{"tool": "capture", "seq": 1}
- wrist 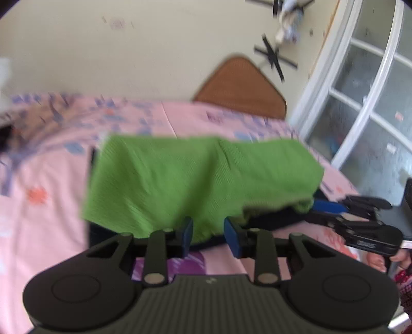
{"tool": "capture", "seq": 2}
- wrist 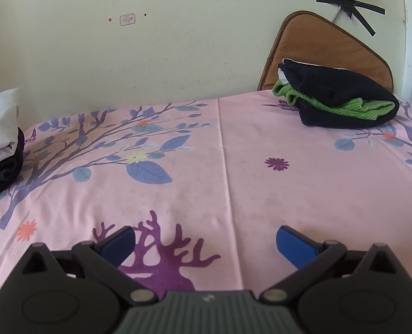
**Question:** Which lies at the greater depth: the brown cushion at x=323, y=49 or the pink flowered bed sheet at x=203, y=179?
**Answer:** the brown cushion

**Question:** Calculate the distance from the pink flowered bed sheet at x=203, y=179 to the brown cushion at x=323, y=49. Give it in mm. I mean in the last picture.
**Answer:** 432 millimeters

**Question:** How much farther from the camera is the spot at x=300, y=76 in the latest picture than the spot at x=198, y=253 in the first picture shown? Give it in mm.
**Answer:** 123 millimeters

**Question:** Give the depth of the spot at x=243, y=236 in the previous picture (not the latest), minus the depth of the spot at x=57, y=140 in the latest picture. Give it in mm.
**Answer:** -301 millimeters

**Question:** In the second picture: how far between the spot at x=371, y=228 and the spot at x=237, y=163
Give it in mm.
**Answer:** 158 millimeters

